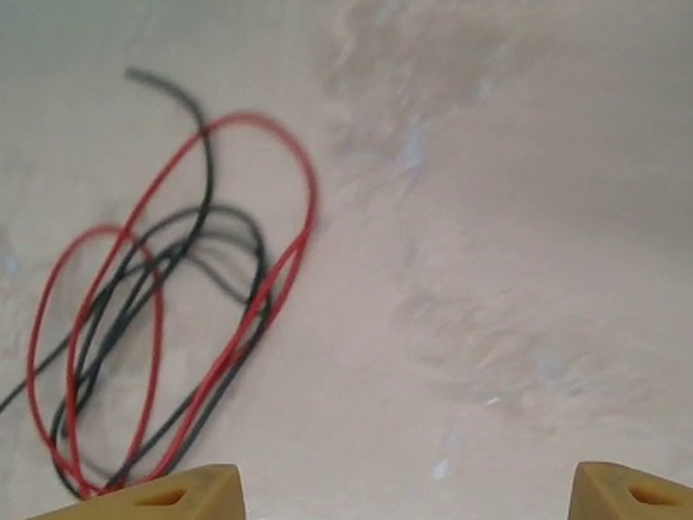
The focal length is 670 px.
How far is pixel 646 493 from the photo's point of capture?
7.9cm

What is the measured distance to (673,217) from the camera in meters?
0.250

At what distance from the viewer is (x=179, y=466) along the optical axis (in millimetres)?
312

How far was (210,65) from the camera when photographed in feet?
1.121

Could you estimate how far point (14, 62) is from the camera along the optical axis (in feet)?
1.286

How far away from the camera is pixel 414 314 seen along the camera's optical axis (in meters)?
0.282

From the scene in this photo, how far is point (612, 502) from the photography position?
0.250ft

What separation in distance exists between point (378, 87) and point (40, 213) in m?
0.194

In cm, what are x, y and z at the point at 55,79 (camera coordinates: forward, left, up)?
(37.8, 15.8, 9.9)

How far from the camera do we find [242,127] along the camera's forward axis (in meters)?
0.329

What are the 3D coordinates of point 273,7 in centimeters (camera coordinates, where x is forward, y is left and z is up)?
(33.3, 3.6, 12.5)

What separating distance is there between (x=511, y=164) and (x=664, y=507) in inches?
8.50

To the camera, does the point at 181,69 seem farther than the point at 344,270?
Yes

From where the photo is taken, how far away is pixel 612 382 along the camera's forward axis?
24.9 centimetres

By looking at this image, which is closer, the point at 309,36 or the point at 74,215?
the point at 309,36

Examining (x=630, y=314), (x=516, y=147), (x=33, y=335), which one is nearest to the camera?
(x=630, y=314)

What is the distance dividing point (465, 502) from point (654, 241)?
12.6cm

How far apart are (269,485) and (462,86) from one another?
193 mm

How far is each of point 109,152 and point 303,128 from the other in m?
0.110

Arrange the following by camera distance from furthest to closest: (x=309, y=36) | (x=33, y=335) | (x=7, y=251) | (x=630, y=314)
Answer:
(x=7, y=251) → (x=33, y=335) → (x=309, y=36) → (x=630, y=314)

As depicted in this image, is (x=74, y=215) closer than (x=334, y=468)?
No

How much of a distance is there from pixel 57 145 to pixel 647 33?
0.299 meters

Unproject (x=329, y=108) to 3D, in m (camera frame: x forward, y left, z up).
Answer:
(0.313, 0.007, 0.071)
